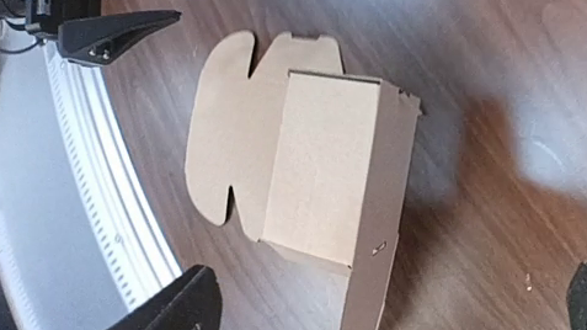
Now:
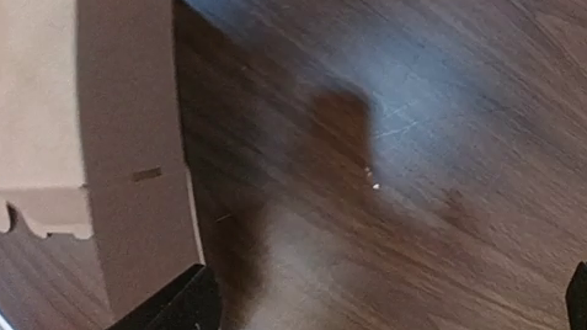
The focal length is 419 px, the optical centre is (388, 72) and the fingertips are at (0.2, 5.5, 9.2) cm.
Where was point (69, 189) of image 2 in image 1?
[339, 264]
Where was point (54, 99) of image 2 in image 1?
[346, 206]
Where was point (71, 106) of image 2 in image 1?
[356, 215]
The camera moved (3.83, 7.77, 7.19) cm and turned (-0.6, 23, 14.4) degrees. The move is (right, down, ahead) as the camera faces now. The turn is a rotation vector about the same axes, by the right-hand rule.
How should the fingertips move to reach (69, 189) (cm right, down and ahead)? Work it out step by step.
In image 1: (339, 264)
Lens distortion: too large to triangulate
Depth by eye ≈ 12.0 cm
Right of the camera ≈ -11.9 cm
Down from the camera ≈ 4.3 cm
Offset = (right, down, depth) − fingertips = (-11.9, 4.3, 12.0) − (0.2, 5.5, 9.2) = (-12.1, -1.2, 2.8) cm
Would closing now pinch that exact spot? no
